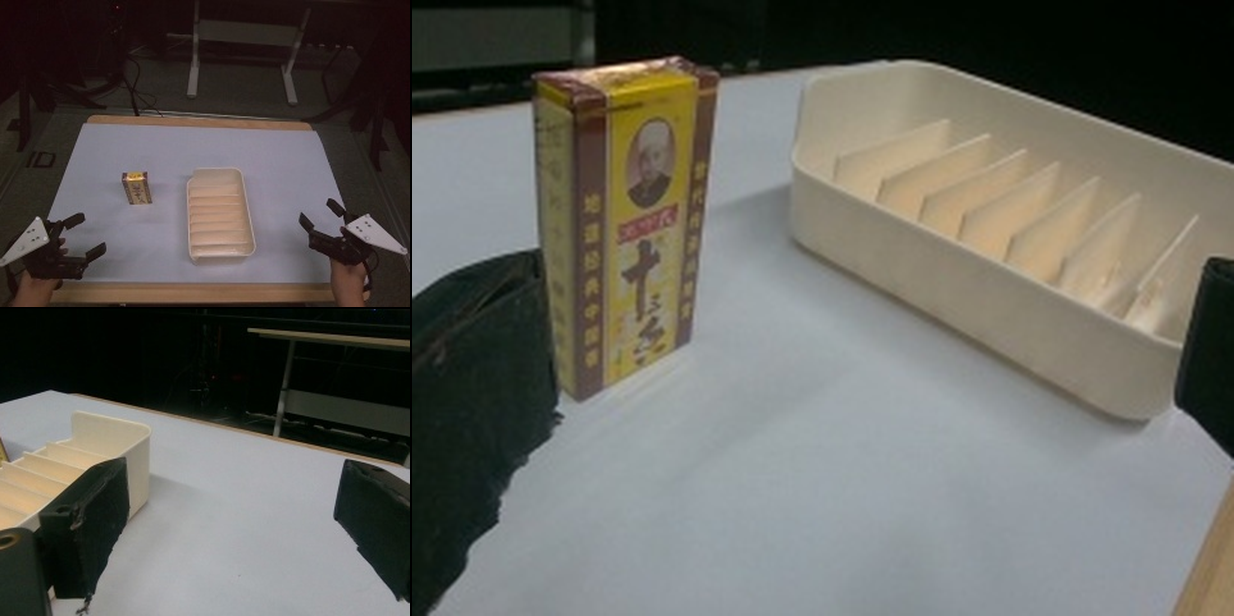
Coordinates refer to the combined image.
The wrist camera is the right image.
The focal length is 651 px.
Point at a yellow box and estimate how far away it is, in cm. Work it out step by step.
Location: (622, 223)
Edges: (538, 228), (700, 228)
Size in the image = 700 − 538 = 162 px
Real size ≈ 6.1 cm
Depth = focal length × real size / size in the image = 651 × 6.1 / 162 = 24.5 cm
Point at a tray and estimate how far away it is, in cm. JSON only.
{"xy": [981, 282], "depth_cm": 29.7}
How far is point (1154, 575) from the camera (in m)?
0.226
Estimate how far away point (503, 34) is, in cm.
165.6
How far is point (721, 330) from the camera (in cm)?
30.4
